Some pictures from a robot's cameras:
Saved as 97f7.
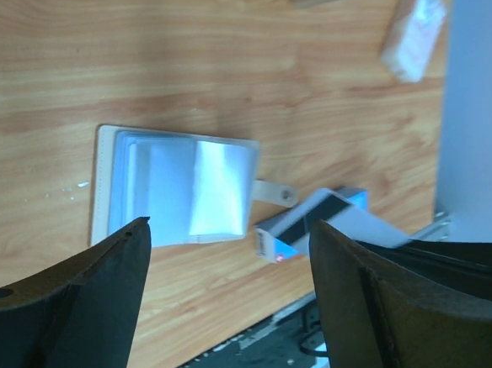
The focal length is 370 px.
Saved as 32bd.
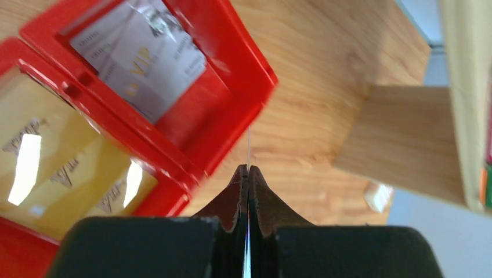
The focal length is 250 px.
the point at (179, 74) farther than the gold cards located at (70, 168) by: 46 mm
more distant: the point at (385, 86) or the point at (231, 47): The point at (385, 86)
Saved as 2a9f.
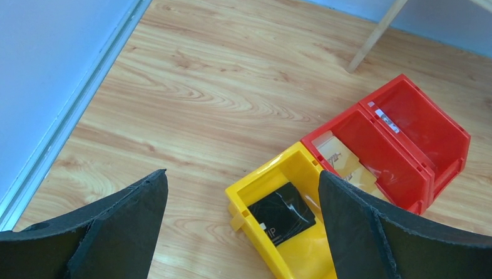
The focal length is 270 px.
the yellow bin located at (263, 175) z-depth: 322 mm
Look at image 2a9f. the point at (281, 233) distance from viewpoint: 360 mm
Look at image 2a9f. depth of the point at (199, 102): 443 mm
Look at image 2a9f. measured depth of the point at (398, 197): 404 mm
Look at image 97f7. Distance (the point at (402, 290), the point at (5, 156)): 263 mm
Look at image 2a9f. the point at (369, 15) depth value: 649 mm
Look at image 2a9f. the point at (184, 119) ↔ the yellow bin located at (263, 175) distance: 171 mm
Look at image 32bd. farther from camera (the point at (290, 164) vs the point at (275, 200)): The point at (290, 164)
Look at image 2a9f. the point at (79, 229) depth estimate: 69 mm
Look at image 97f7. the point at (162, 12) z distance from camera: 294 mm
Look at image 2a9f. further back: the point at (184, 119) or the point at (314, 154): The point at (184, 119)
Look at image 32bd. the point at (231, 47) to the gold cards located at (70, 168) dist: 169 mm
